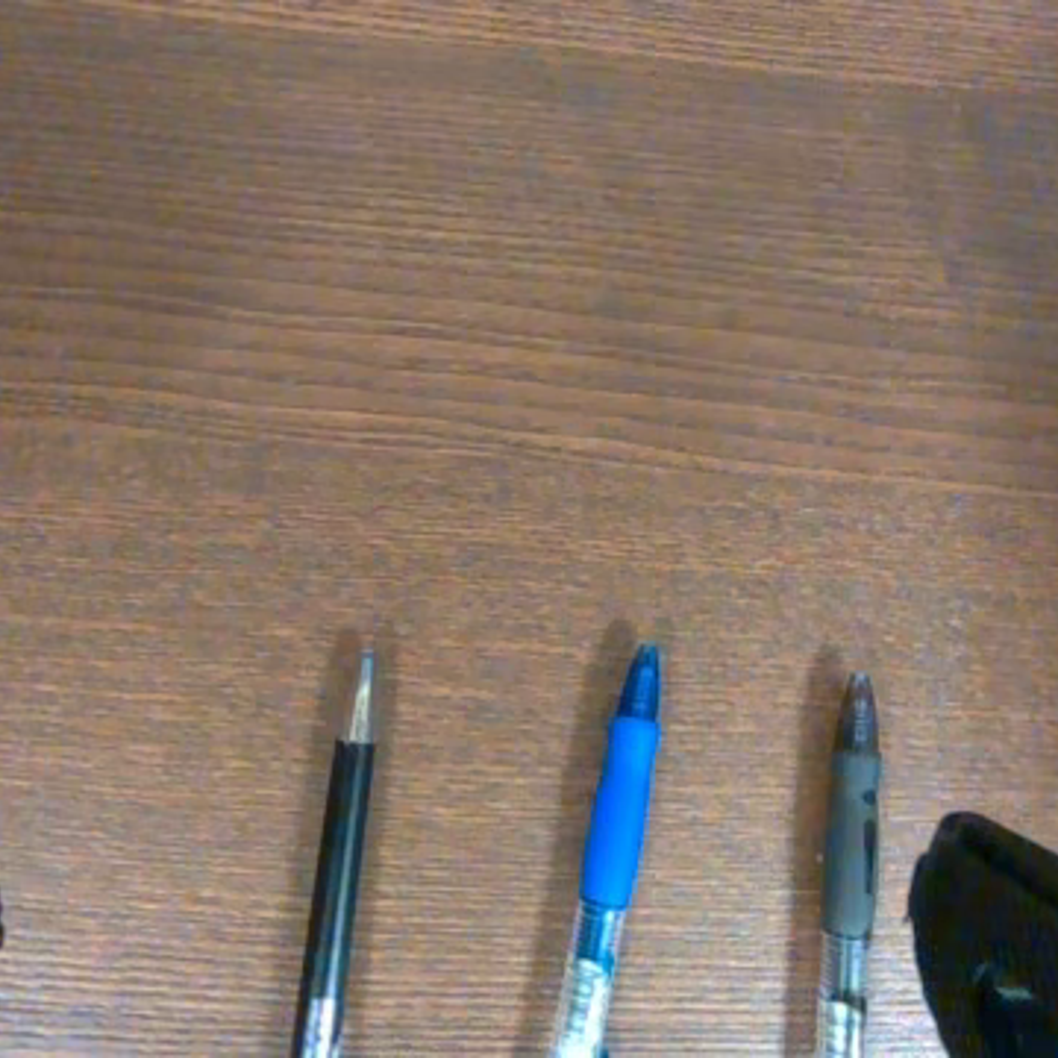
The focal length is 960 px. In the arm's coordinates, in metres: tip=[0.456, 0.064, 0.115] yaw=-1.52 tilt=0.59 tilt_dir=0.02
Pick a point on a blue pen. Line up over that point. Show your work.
Blue pen: pixel (621, 806)
Going straight down, the gripper lands at: (448, 752)
Offset right in the image ≈ 0.038 m
Offset up in the image ≈ -0.010 m
Image right, in the arm's axes = (cos(yaw), sin(yaw)) = (cos(-1.52), sin(-1.52)) = (0.051, -0.999)
Image up, in the arm's axes = (-sin(yaw), cos(yaw)) = (0.999, 0.051)
Move = offset right * image right + offset up * image up = 0.038 * (0.051, -0.999) + (-0.010) * (0.999, 0.051) = (-0.008, -0.038) m
Goal = tip + move = (0.456, 0.064) + (-0.008, -0.038) = (0.448, 0.026) m
Distance to move = sqrt((-0.008)^2 + (-0.038)^2) = 0.039 m
Lined up to begin with (within 0.02 m)? 0.039 >= 0.02, so no
